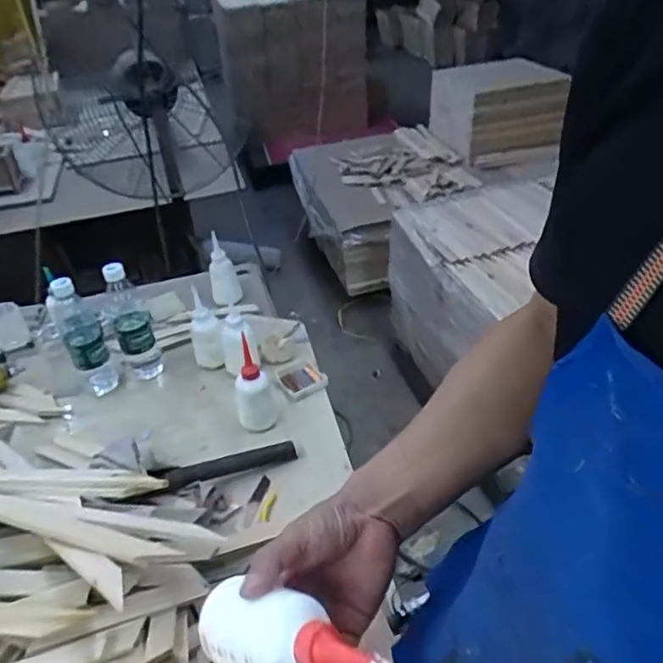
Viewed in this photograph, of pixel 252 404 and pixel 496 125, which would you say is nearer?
pixel 252 404

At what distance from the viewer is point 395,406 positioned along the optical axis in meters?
2.072

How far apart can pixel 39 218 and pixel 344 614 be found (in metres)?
1.844

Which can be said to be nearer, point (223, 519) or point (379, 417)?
point (223, 519)

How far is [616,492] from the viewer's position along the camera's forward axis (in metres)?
0.252

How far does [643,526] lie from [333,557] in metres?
0.265

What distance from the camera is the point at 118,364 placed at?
1.115 meters

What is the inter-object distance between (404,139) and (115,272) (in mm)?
1757

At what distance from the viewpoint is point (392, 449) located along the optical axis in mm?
500

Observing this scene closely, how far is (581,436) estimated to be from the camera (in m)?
0.281

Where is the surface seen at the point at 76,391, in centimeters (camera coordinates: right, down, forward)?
(-46.6, 10.9, 108.8)

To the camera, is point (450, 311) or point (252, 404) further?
point (450, 311)

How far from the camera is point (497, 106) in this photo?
7.733ft

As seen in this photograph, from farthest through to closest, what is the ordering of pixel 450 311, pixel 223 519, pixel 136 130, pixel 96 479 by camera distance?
1. pixel 136 130
2. pixel 450 311
3. pixel 223 519
4. pixel 96 479

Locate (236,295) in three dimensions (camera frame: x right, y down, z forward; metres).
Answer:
(-0.226, -0.086, 1.423)

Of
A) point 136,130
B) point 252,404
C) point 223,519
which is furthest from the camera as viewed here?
point 136,130

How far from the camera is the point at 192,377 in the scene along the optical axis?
1.092 metres

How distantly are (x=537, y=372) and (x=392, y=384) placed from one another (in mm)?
1549

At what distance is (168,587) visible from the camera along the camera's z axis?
2.241ft

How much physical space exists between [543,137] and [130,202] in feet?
5.176

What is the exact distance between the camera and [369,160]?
238.9 centimetres

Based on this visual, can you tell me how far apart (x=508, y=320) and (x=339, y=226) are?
190.9 cm

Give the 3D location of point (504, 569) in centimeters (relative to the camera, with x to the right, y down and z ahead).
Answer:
(9.8, 13.5, 33.6)
